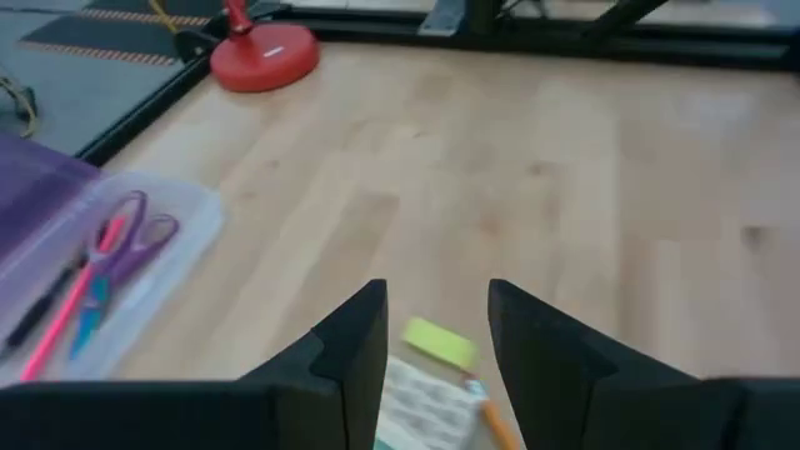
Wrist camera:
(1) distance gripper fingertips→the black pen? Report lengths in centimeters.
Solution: Distance from the claw tips to the black pen is estimated at 36.7 cm.
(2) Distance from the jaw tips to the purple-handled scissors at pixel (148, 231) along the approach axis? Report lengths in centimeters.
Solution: The purple-handled scissors at pixel (148, 231) lie ahead of the gripper tips, along the gripper axis, by 25.1 cm.
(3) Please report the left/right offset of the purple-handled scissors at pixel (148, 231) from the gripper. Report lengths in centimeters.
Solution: The side offset from the fingertips to the purple-handled scissors at pixel (148, 231) works out to 24.7 cm to the left.
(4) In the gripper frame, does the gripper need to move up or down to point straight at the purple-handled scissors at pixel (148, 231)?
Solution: To aim directly at the purple-handled scissors at pixel (148, 231), the end effector must shift, in its own frame, down.
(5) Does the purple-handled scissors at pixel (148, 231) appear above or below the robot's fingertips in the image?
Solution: The purple-handled scissors at pixel (148, 231) appears above the robot's fingertips in the image.
